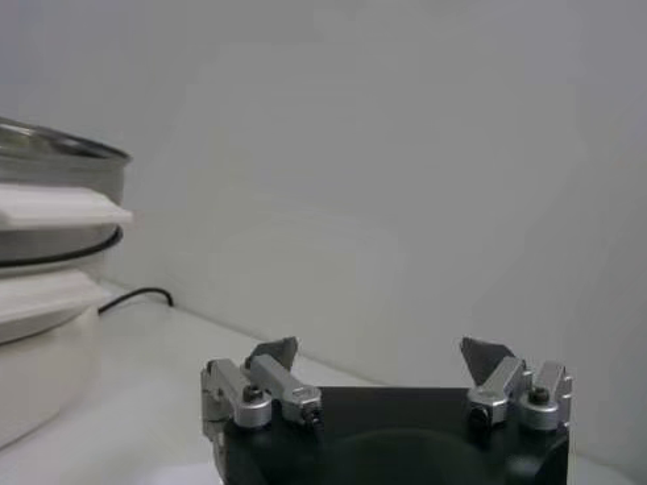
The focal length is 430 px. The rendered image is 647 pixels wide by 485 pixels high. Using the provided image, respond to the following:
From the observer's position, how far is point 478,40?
46.4cm

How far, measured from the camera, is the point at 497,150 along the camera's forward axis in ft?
1.534

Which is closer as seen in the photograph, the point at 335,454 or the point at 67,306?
the point at 335,454

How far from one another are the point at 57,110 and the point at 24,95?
0.069m

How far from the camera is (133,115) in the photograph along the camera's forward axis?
2.149 ft

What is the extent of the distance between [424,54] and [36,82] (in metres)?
0.609

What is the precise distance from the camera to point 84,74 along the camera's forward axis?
2.227ft

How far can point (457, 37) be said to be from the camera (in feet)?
1.550

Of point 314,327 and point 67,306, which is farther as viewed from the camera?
point 314,327

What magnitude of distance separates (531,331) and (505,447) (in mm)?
390

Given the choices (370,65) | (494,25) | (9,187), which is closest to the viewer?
(9,187)

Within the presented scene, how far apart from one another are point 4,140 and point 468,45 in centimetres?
49.5

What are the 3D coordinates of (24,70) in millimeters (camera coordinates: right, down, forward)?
(-468, -270, 718)

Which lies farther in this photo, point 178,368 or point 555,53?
point 178,368

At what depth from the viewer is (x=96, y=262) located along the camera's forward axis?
13.87 inches

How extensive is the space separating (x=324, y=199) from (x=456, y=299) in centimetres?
20.6

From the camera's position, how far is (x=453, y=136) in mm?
485

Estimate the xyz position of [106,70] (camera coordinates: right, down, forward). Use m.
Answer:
(-0.319, -0.254, 0.664)

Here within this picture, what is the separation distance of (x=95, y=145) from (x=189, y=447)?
30.7 cm

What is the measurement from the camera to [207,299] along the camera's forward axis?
0.640 m

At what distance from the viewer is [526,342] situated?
477 millimetres

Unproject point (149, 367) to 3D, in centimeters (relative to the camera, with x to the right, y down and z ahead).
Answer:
(-19.0, 13.7, 49.0)

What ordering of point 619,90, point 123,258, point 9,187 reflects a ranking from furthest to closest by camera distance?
1. point 123,258
2. point 619,90
3. point 9,187
